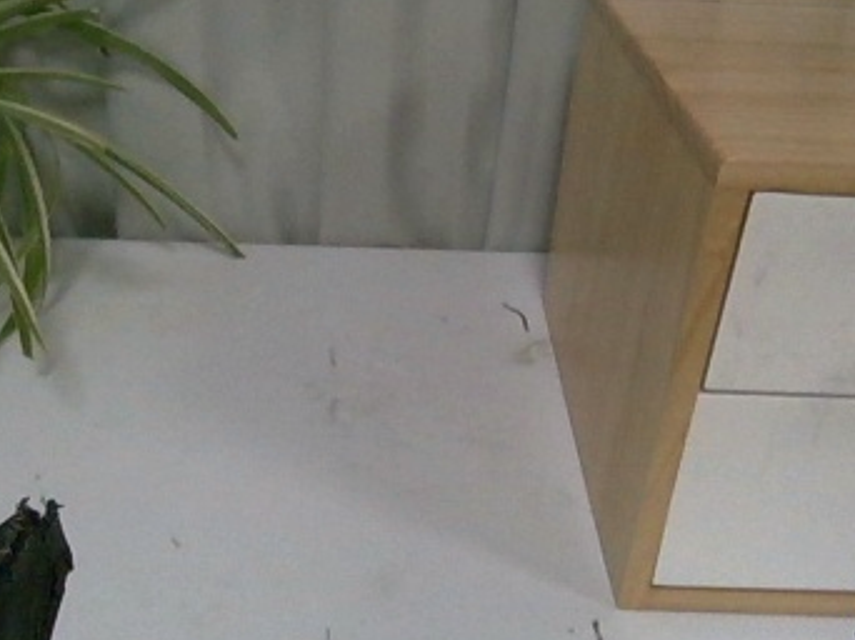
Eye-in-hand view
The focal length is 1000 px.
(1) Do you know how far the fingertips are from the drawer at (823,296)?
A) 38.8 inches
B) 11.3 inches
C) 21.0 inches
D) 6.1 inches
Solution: B) 11.3 inches
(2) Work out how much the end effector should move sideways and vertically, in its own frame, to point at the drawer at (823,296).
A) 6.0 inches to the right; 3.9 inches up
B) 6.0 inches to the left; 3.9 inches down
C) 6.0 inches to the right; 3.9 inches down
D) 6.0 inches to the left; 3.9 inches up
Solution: C) 6.0 inches to the right; 3.9 inches down
